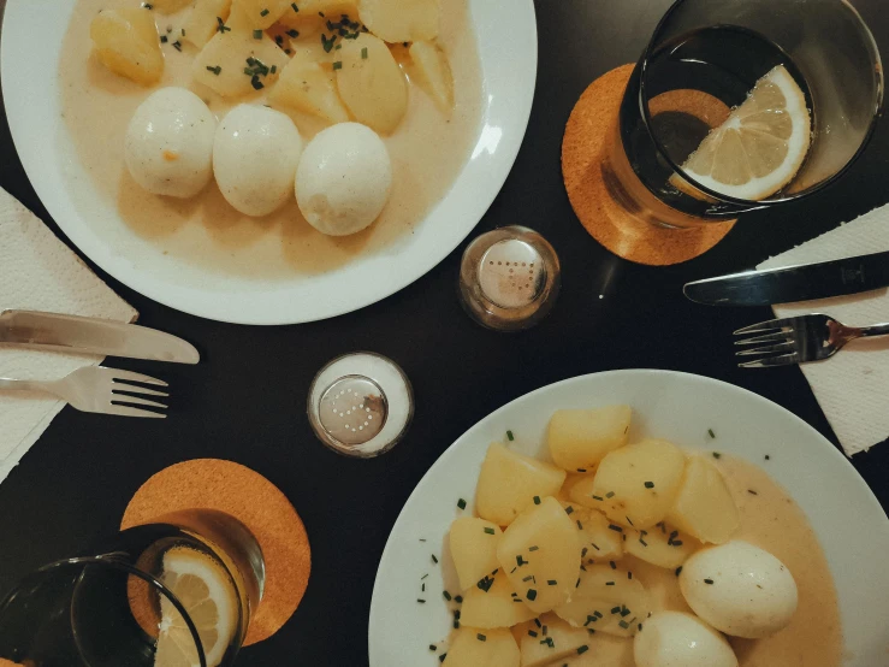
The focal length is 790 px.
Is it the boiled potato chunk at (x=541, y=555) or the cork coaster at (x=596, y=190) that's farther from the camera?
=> That would be the cork coaster.
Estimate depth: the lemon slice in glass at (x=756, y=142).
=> It's roughly 0.341m from the lens.
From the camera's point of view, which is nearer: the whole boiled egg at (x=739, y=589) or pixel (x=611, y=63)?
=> The whole boiled egg at (x=739, y=589).
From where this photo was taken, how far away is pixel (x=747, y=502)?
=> Roughly 0.344m.
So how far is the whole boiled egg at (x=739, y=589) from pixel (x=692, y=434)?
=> Straight line: 0.066m.
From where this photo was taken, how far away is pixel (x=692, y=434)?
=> Approximately 0.346m.
